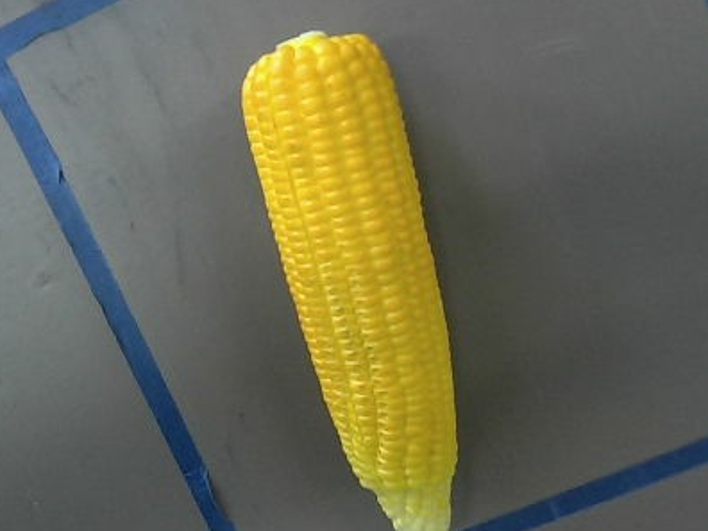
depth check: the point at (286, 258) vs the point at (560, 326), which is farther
The point at (560, 326).
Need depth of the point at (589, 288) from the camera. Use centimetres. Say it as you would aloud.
Thirty-one centimetres.
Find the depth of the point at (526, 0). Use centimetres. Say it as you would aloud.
Twenty-nine centimetres.
